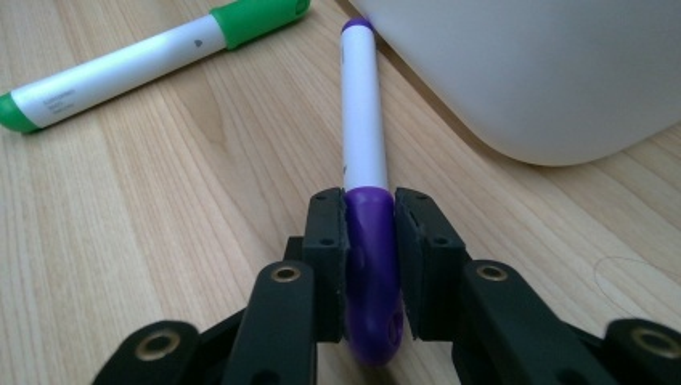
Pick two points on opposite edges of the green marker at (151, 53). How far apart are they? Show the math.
Actual span ≈ 1.4 cm
Edge pixels: (146, 40), (160, 74)
Apparent span = √((160 − 146)² + (74 − 40)²) = 37 px
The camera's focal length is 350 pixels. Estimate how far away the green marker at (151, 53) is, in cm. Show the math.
Distance = focal length × actual span / apparent span = 350 × 1.4 / 37 = 13.2 cm
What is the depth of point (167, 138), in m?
0.135
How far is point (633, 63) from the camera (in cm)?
8.0
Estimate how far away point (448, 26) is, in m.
0.113
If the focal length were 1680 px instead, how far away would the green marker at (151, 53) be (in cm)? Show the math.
Distance = focal length × actual span / apparent span = 1680 × 1.4 / 37 = 63.6 cm
